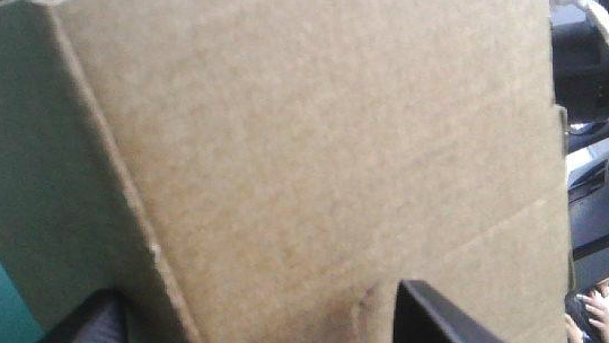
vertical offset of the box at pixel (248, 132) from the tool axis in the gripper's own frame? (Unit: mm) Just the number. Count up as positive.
43
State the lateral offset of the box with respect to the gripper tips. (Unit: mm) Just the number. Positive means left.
3
